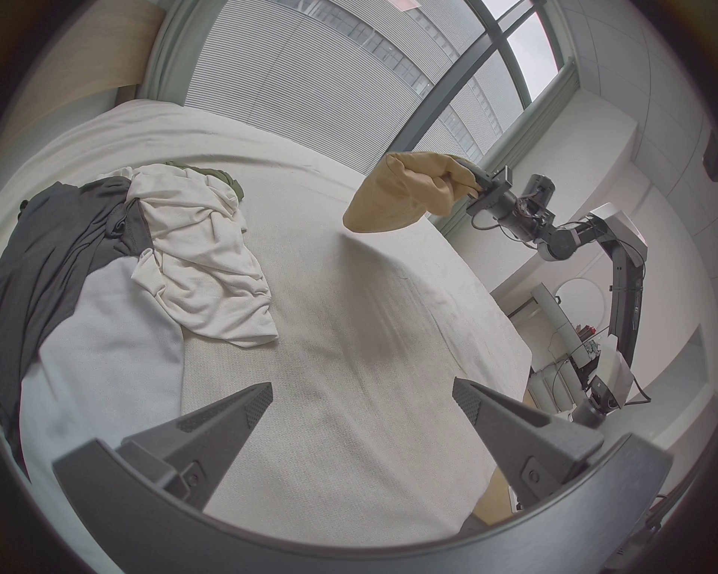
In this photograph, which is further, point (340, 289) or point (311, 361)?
point (340, 289)

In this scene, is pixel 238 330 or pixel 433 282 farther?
pixel 433 282

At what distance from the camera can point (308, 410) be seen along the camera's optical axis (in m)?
0.167

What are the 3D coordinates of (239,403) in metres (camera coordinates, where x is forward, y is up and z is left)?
(0.064, -0.048, 0.049)

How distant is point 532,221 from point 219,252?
1.591 feet

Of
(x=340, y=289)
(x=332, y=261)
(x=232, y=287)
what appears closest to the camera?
(x=232, y=287)

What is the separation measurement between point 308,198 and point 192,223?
32.5 cm

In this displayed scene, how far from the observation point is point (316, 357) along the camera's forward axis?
0.213 metres

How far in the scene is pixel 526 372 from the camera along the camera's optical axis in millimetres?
607

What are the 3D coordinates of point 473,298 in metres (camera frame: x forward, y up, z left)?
(0.698, -0.046, -0.452)

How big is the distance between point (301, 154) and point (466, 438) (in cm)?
104.1

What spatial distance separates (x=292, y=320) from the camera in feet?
0.745

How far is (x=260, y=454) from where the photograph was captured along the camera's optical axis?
0.383 feet

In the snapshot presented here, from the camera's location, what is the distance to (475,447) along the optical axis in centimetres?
23.1

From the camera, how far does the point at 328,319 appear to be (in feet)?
0.851

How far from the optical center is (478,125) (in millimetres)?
1146

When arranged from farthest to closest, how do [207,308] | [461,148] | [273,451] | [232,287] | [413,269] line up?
[461,148] > [413,269] > [232,287] > [207,308] > [273,451]

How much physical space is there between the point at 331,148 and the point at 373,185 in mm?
1151

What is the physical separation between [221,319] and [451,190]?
1.068 feet

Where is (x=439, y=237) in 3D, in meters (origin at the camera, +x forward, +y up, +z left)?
(1.131, 0.309, -0.498)

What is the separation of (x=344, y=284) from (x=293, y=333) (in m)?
0.135

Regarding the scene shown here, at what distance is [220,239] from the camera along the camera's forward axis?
184 mm

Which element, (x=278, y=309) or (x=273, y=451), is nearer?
(x=273, y=451)
